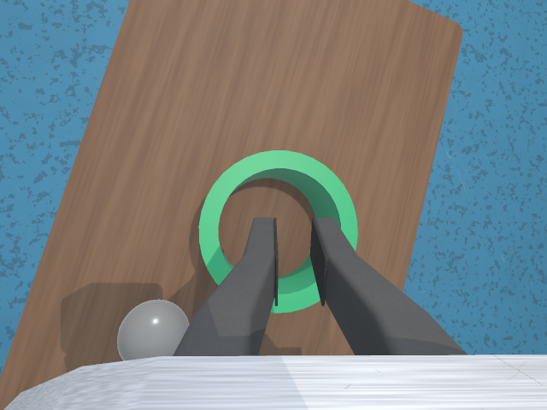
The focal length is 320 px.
point (x=537, y=1) further from lens than the ball at (x=151, y=330)
Format: JSON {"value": true}
Can you tell if point (x=78, y=117) is more than 0.4 metres away from the camera? Format: JSON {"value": false}
What's the as-the-crow-flies distance from the ball at (x=151, y=330) to point (x=537, y=1), in m? Format: JSON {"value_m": 0.427}
Which one's nearer, point (x=38, y=171) or point (x=385, y=238)? Format: JSON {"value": "point (x=38, y=171)"}
How far does the camera sit from point (x=121, y=190), in m? Format: JSON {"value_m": 0.220}
